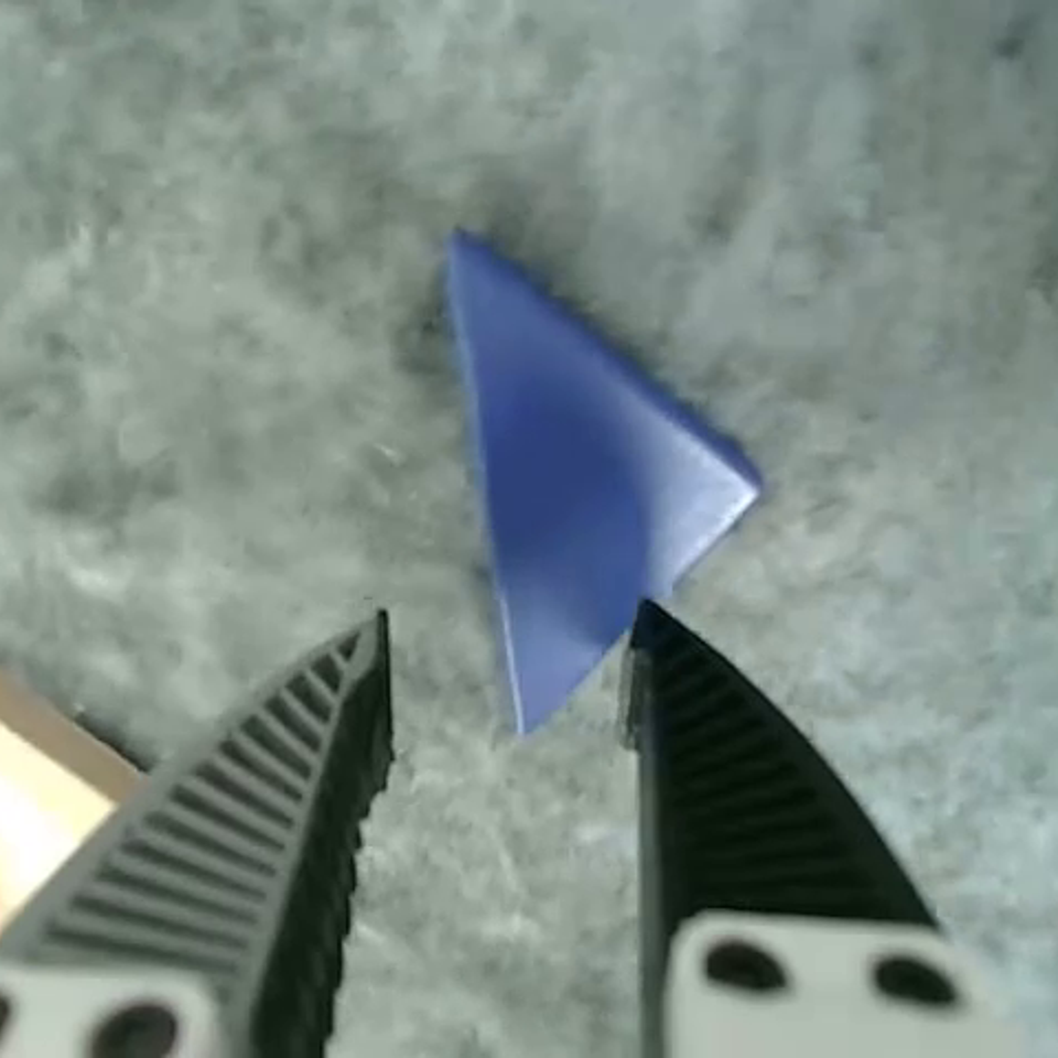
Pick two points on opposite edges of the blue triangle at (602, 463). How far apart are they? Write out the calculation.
True size ≈ 3.0 cm
Opposite edges: (480, 483), (732, 442)
Apparent size = √((732 - 480)² + (483 - 442)²) = 255 px
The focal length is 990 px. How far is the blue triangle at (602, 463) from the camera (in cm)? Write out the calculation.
Distance from the camera = focal length · true size / apparent size = 990 · 3.0 / 255 = 11.6 cm
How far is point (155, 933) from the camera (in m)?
0.079
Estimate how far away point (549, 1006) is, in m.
0.162
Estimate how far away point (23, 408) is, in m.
0.127
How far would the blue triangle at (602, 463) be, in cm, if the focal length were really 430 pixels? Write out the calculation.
Distance from the camera = focal length · true size / apparent size = 430 · 3.0 / 255 = 5.1 cm
